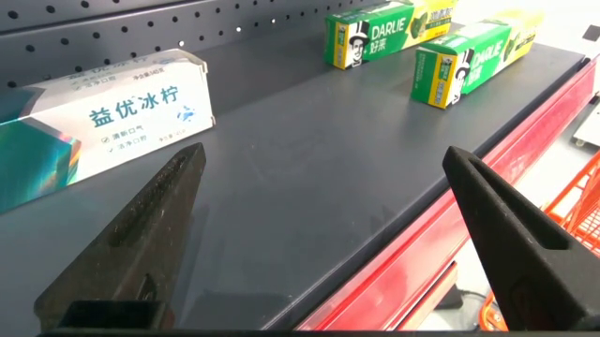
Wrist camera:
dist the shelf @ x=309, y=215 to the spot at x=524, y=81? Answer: 11.3 inches.
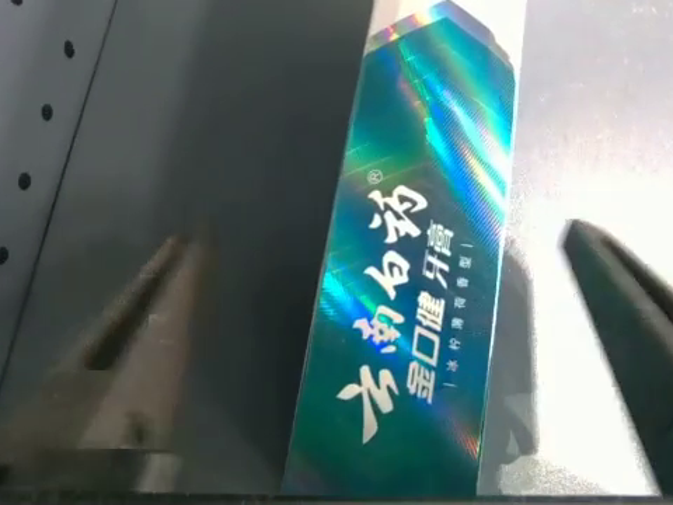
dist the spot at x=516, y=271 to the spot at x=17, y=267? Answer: 6.2 inches.
